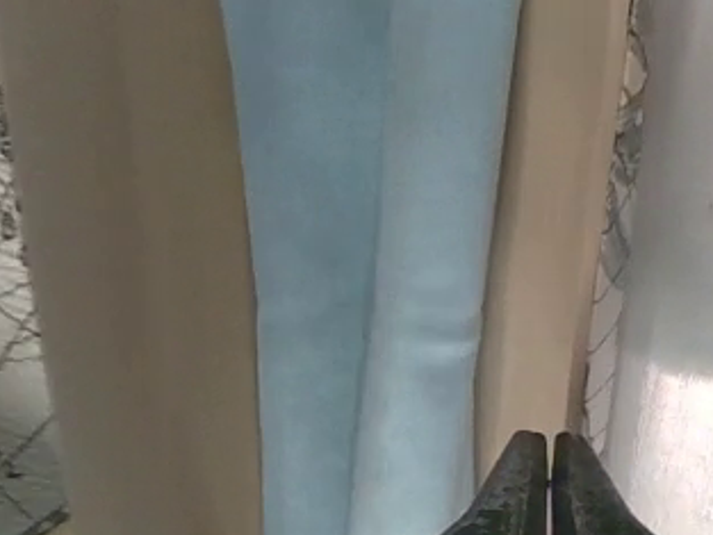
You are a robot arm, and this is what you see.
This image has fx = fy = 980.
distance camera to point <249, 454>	16.8 cm
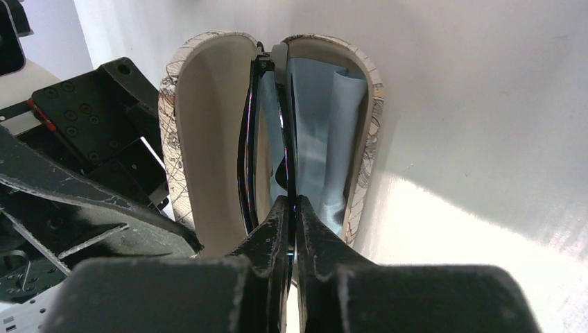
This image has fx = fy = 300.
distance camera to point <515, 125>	10.4 cm
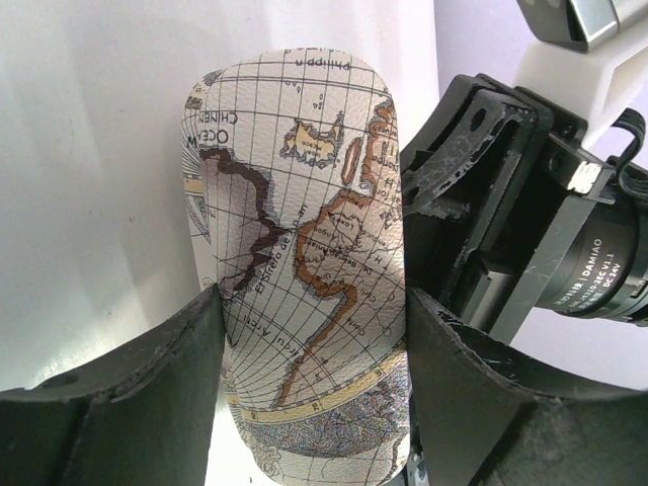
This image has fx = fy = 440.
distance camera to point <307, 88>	11.9 cm
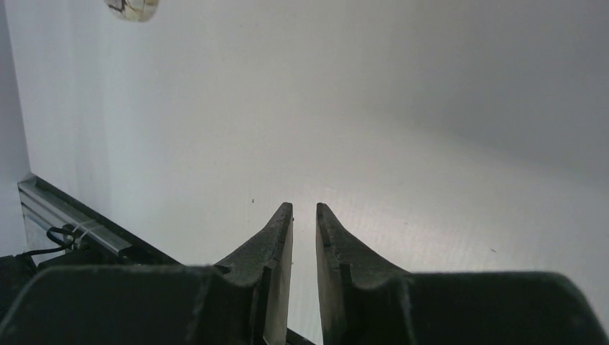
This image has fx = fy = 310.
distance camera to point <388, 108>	19.8 cm
